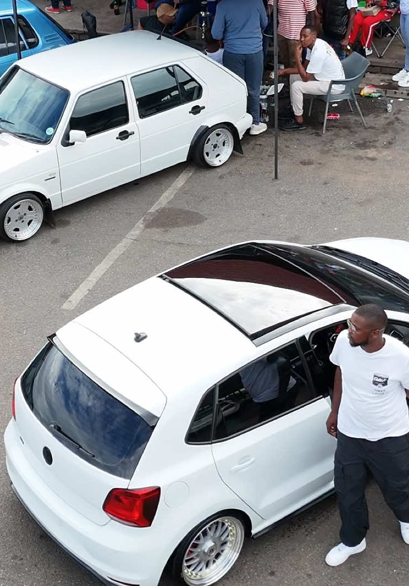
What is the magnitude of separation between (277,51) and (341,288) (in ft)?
14.4

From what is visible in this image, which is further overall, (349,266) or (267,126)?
(267,126)

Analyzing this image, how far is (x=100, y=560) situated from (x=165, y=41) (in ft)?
21.1

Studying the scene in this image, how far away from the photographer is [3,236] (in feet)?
28.7

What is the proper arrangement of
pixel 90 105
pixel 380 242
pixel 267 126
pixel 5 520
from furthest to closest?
1. pixel 267 126
2. pixel 90 105
3. pixel 380 242
4. pixel 5 520

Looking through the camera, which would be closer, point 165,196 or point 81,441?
point 81,441

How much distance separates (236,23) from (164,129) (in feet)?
5.90

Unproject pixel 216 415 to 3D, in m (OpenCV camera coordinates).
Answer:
(0.07, 0.65, 4.95)

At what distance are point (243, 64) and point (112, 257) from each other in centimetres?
330

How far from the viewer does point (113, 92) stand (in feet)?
29.4

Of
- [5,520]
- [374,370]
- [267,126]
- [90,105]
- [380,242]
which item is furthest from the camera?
[267,126]

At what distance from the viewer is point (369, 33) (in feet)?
39.7

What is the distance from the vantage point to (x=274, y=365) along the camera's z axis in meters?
5.15

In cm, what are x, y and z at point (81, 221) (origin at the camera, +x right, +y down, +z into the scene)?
(-124, -72, 921)

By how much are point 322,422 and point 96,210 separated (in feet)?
15.5

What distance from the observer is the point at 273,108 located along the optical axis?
11.2 m

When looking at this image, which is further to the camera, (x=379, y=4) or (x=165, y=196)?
(x=379, y=4)

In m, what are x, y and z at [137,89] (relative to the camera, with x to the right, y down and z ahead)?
(-0.67, -2.05, 9.10)

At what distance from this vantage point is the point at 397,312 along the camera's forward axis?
557cm

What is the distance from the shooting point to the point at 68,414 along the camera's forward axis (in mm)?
5082

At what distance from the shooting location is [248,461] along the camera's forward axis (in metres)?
5.08

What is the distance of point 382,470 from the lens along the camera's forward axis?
508cm

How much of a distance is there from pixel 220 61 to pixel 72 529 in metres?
7.00
